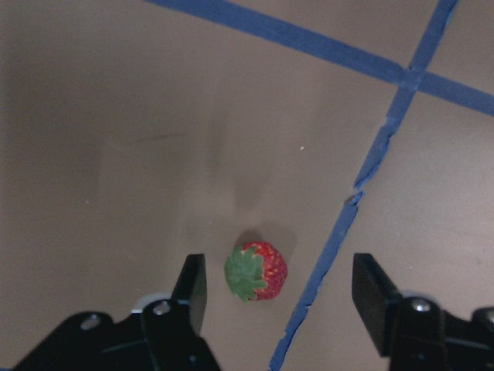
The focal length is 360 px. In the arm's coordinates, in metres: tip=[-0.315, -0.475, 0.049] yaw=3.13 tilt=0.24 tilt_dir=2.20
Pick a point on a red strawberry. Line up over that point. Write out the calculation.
Red strawberry: at (256, 270)
Going straight down, the gripper lands at: (263, 221)
Gap right in the picture ~ -0.008 m
Gap up in the picture ~ -0.016 m
Picture right, in the arm's axes = (cos(yaw), sin(yaw)) = (cos(3.13), sin(3.13)) = (-1.000, 0.012)
Picture up, in the arm's axes = (-sin(yaw), cos(yaw)) = (-0.012, -1.000)
Move = gap right * picture right + gap up * picture up = -0.008 * (-1.000, 0.012) + (-0.016) * (-0.012, -1.000) = (0.008, 0.016) m
New position = tip + move = (-0.315, -0.475) + (0.008, 0.016) = (-0.307, -0.459) m
Distance to move = sqrt(0.008**2 + 0.016**2) = 0.018 m
Lined up before the move (within 0.02 m)? 0.018 < 0.02, so yes
